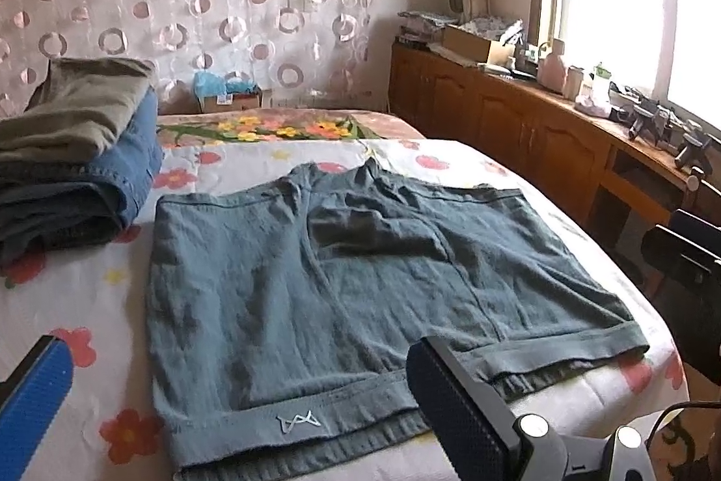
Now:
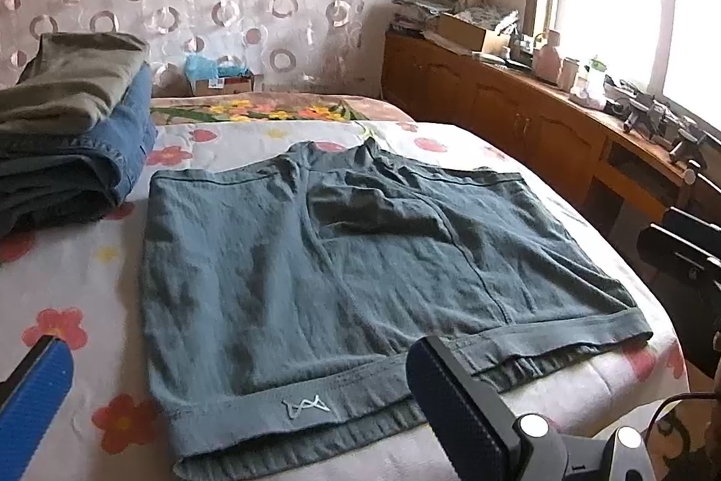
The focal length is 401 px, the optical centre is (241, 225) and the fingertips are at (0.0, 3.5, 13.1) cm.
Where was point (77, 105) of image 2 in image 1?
[84, 134]
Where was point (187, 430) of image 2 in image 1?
[186, 443]
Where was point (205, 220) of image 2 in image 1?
[208, 243]
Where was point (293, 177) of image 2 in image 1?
[294, 199]
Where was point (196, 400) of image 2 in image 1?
[196, 415]
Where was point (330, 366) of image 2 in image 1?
[323, 384]
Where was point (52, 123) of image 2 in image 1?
[61, 151]
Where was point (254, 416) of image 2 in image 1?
[249, 430]
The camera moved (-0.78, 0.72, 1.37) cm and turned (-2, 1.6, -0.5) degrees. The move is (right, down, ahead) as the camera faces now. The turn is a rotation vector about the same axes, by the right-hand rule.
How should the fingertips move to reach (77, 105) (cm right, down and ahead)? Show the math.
In image 1: (84, 134)
Lens distortion: too large to triangulate
Depth ≈ 26.3 cm
Right of the camera ≈ -11.8 cm
Down from the camera ≈ -8.7 cm
Offset = (right, down, depth) − fingertips = (-11.8, -8.7, 26.3) − (0.0, 3.5, 13.1) = (-11.8, -12.2, 13.2) cm
Would the fingertips close on that exact spot? no
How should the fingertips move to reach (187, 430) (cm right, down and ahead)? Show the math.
In image 1: (186, 443)
Lens distortion: too large to triangulate
Depth ≈ 15.5 cm
Right of the camera ≈ -2.3 cm
Down from the camera ≈ 8.8 cm
Offset = (right, down, depth) − fingertips = (-2.3, 8.8, 15.5) − (0.0, 3.5, 13.1) = (-2.3, 5.3, 2.4) cm
Would the fingertips close on that exact spot? no
